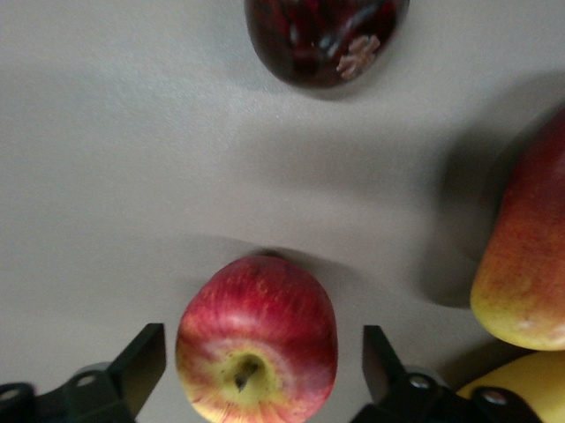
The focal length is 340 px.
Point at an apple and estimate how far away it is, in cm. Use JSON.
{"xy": [258, 334], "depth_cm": 12.8}
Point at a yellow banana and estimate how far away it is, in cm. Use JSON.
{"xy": [534, 376], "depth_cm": 16.5}
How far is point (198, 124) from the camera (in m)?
0.177
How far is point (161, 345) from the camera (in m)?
0.148
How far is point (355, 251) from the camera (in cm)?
18.2
